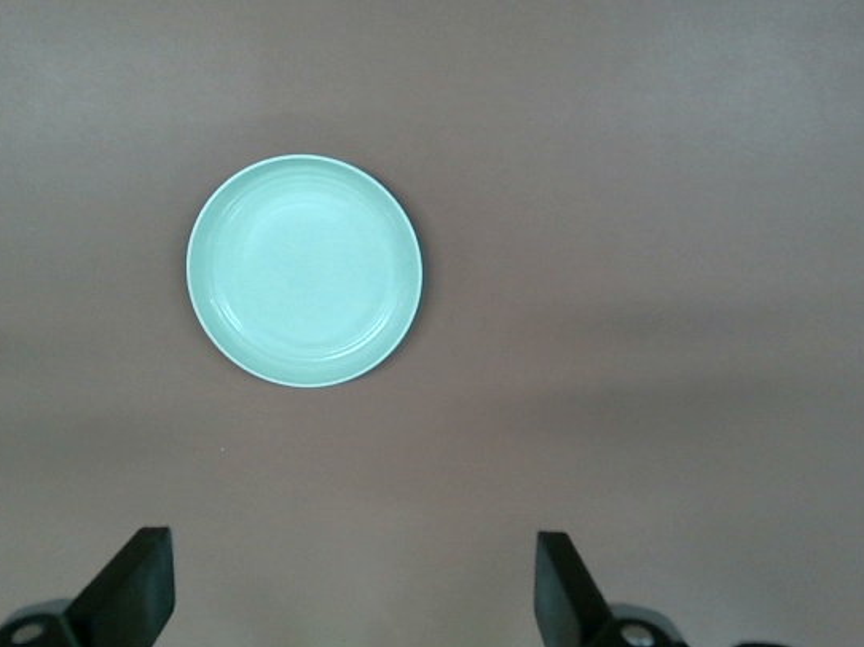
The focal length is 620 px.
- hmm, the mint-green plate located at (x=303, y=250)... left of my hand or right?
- left
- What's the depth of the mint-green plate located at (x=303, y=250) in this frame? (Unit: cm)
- 53.7 cm
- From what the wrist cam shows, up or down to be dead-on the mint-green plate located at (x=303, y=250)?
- up
